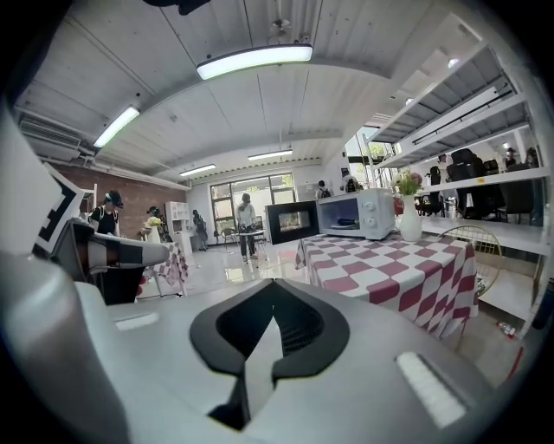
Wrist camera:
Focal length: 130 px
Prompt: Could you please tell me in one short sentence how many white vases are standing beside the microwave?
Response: There is one white vase beside the microwave.

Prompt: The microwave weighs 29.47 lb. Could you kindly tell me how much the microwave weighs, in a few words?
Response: 29.47 lb

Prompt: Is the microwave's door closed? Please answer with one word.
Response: No

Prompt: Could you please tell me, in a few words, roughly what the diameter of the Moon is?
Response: About 3,474 kilometres

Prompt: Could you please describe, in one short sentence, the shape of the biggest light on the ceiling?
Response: The light is a long, narrow rectangle.

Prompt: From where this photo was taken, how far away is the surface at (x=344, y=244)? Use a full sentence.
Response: The photo places the surface at (x=344, y=244) at a depth of 0.61m.

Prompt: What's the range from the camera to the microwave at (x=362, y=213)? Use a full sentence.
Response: The photo places the microwave at (x=362, y=213) at a depth of 0.60m.

